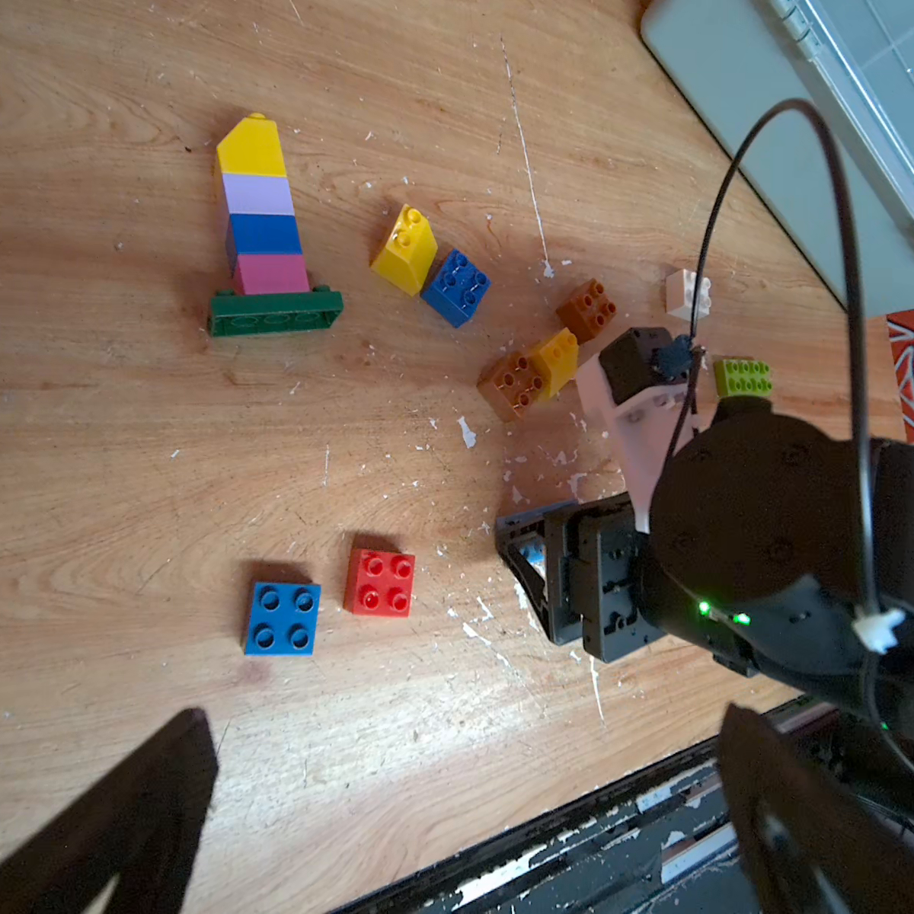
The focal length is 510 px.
(1) Suppose the dark green flat brick @ 275,314 was the goal and the gripper had been traveling to the right as the camera sees it. Has it stopped short or overshot?
Solution: overshot
(2) Suppose a light puff of air blows the small yellow brick @ 557,360 slightly toward the camera's left. Do the small yellow brick @ 557,360 and the dark green flat brick @ 275,314 end up further apart or closer together?
Solution: closer together
